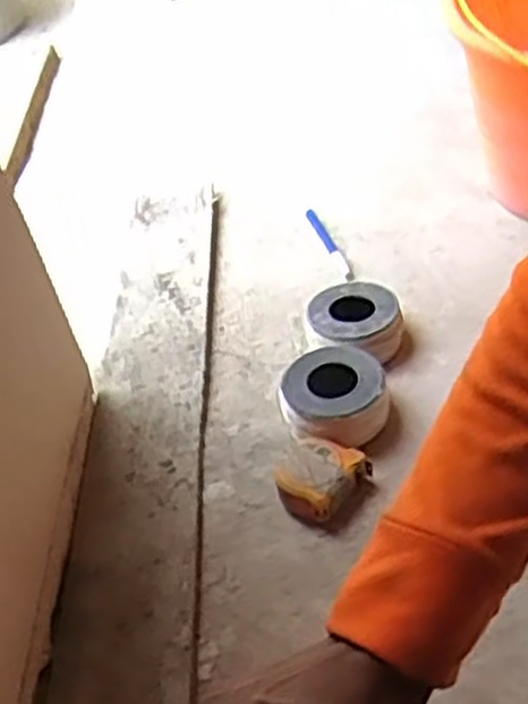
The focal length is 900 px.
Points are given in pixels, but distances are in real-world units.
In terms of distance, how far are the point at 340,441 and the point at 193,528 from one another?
0.14 meters

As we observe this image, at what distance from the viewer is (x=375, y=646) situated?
39.0 centimetres

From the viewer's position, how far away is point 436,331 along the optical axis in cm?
83.2

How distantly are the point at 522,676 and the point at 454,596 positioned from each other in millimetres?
235

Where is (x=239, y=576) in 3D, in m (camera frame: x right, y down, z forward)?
(-0.018, 0.168, 0.675)

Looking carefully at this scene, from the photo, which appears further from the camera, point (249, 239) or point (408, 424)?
point (249, 239)

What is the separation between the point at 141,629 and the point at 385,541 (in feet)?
0.95

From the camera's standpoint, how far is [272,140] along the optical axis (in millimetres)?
1688

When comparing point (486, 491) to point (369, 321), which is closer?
point (486, 491)

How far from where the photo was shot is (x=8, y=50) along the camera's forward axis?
156.6 cm

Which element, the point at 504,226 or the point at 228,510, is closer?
the point at 228,510

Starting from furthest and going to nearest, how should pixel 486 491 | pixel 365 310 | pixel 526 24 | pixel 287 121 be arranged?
pixel 287 121, pixel 526 24, pixel 365 310, pixel 486 491

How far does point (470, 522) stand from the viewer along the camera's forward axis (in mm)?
404

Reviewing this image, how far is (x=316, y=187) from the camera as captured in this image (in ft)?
5.77

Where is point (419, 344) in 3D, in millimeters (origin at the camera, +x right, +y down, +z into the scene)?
(144, -7, 828)

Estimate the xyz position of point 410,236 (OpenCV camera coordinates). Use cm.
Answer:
(15.3, -12.0, 93.8)

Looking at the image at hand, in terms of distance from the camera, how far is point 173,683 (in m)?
0.61

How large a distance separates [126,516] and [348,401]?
7.81 inches

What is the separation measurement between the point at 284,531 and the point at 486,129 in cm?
41.8

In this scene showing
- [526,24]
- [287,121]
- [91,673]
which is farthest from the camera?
[287,121]

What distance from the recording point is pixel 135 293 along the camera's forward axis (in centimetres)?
92.7

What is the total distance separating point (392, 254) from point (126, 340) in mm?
281

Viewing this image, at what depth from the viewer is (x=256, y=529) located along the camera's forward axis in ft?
2.32
